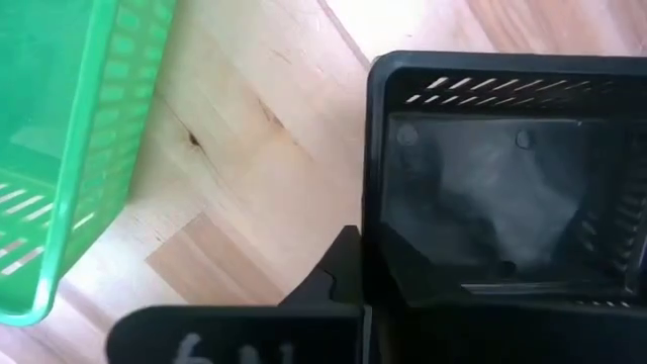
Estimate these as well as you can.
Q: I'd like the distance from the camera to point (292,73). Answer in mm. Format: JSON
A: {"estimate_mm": 135}
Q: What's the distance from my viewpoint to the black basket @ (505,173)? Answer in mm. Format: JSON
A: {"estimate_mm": 147}
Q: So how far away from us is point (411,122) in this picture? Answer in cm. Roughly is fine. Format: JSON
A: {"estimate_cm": 14}
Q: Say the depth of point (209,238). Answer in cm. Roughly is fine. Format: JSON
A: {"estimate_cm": 15}
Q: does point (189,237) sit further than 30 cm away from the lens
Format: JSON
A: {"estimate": false}
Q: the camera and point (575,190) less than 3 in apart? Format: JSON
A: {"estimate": false}
